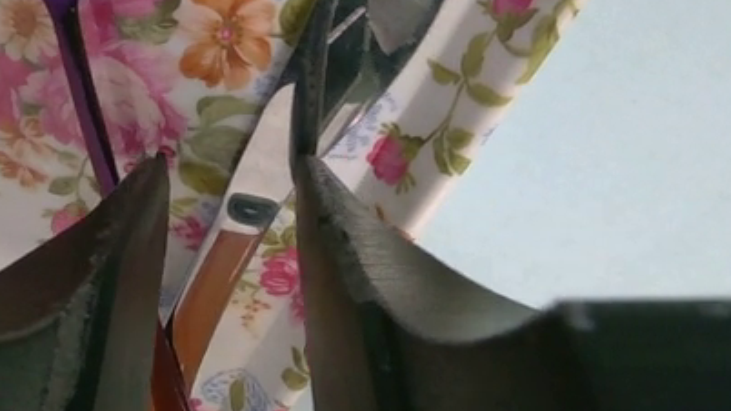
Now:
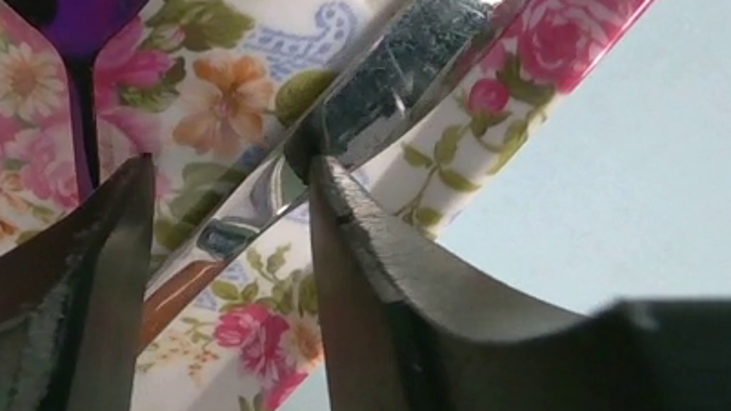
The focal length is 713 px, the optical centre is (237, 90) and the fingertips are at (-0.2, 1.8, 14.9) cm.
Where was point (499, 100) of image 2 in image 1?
out of view
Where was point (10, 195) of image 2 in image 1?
[33, 141]
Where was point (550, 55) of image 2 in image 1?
out of view
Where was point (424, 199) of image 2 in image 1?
[454, 119]
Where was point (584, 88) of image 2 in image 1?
out of view
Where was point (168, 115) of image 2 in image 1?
[171, 46]
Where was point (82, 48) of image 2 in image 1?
out of view
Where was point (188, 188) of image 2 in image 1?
[204, 125]
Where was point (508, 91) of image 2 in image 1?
out of view
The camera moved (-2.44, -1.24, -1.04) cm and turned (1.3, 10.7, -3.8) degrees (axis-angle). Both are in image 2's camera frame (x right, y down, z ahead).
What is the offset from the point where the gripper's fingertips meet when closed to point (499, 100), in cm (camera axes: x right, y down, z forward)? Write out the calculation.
Match in image 1: out of view, so can't triangulate
Depth by eye: about 13.8 cm
Right of the camera = (x - centre x) * depth / focal length = (499 - 237) * 13.8 / 713 = 5.1 cm
Down from the camera = (y - centre y) * depth / focal length = (100 - 90) * 13.8 / 713 = 0.2 cm
From the fingertips = (right, down, depth) - fingertips = (5.1, 0.2, 13.8) - (-0.2, 1.8, 14.9) = (5.3, -1.6, -1.1) cm
Between the fingers? no
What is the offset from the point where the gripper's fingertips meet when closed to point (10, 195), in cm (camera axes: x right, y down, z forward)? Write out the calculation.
Match in image 1: (33, 141)
Lens distortion: small
Corrected for the turn = (33, 141) rotated by (-1.3, -10.7, 3.8) degrees = (-125, 142)
Parallax in x = -125 - 10 = -135 px
Pixels from centre = -125 - 237 = -362 px
Depth = (focal length * move right - pixels from centre * move ahead) / parallax = (713 * (-2.44) - (-362) * (-1.04)) / (-135) = (-1739.72 - 376.48) / (-135) = -2116.2 / (-135) = 15.7 cm
Right of the camera = (x - centre x) * depth / focal length = (10 - 237) * 15.7 / 713 = -5.0 cm
Down from the camera = (y - centre y) * depth / focal length = (195 - 90) * 15.7 / 713 = 2.3 cm
From the fingertips = (right, down, depth) - fingertips = (-5.0, 2.3, 15.7) - (-0.2, 1.8, 14.9) = (-4.8, 0.5, 0.8) cm
Between the fingers? maybe
